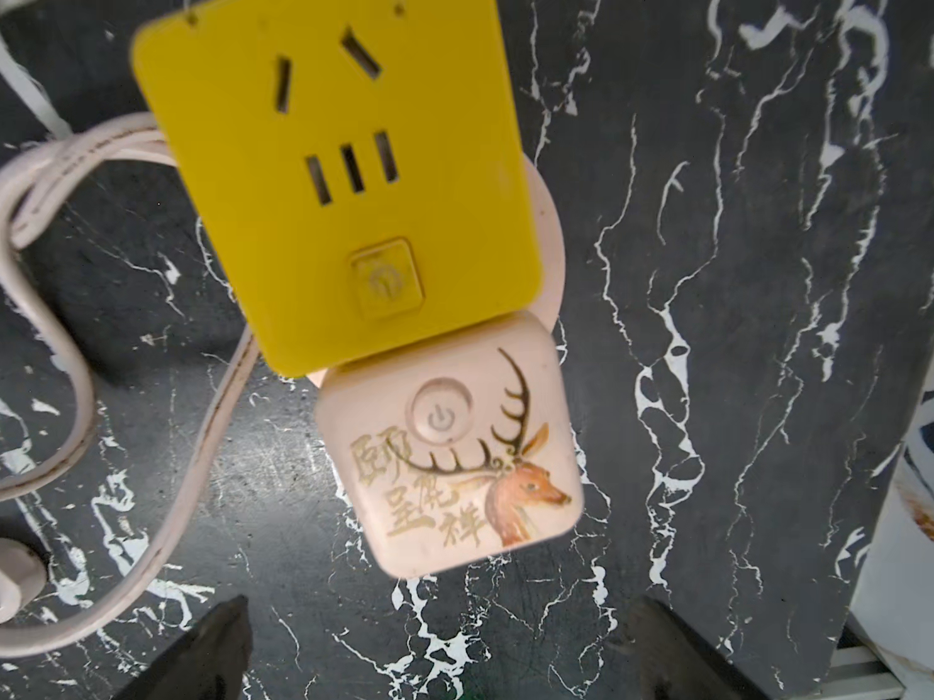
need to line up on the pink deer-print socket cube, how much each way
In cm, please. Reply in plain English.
Adjust 0.1 cm right and 3.1 cm up.
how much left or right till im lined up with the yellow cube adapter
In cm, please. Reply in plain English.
Roughly 1.9 cm left for the yellow cube adapter.
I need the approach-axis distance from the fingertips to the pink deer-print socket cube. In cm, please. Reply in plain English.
About 1.8 cm, forward only.
